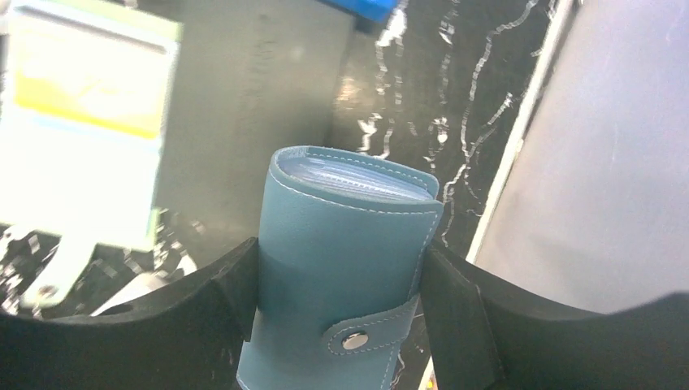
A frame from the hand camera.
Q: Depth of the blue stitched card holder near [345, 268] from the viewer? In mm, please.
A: 116 mm.
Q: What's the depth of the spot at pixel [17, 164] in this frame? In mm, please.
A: 232 mm.
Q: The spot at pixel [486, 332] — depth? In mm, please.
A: 74 mm.
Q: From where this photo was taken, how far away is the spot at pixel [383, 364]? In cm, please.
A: 14.3 cm.
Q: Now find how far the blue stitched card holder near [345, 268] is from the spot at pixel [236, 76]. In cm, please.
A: 15.5 cm.
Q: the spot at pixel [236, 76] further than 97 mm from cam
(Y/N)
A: Y.
